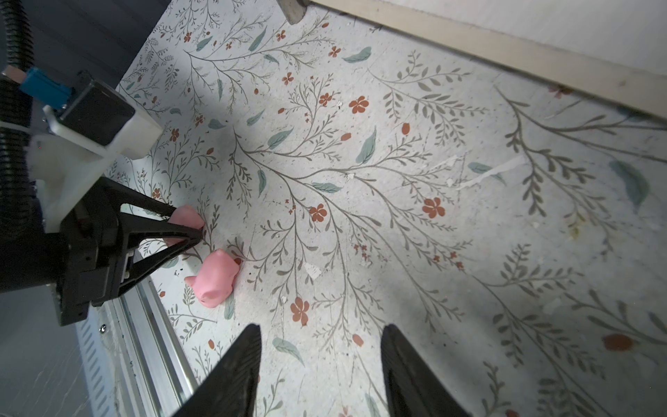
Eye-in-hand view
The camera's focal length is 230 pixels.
How far do I need to slide sideways to line up with the loose pig at (216, 278)?
1) left 8.6 cm
2) right 8.6 cm
=> 1
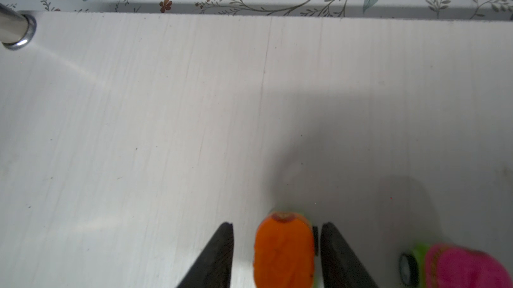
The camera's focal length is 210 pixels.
How far do I need to slide sideways to line up with the pink-topped vehicle at (464, 276)?
1) right 6.9 cm
2) left 6.9 cm
=> 1
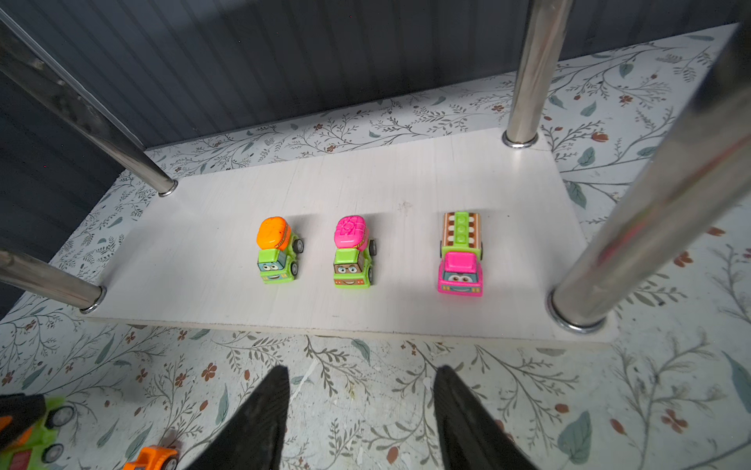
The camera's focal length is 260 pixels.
How far do I need to slide sideways to line up with the pink truck at (460, 253)?
1) left 6.7 cm
2) right 6.7 cm
=> 2
